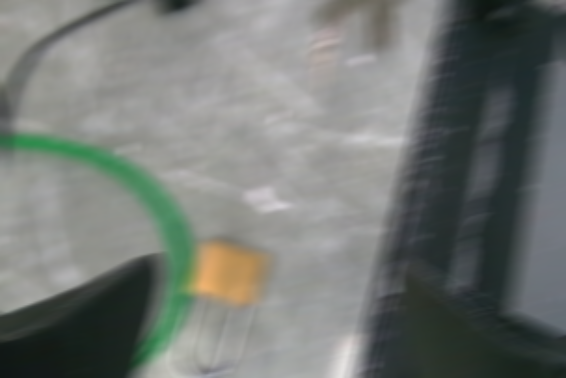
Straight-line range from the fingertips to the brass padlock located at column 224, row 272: 0.203 metres.
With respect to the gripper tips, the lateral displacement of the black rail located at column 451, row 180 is 0.160 metres to the right.
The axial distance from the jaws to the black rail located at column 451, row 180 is 0.204 metres.
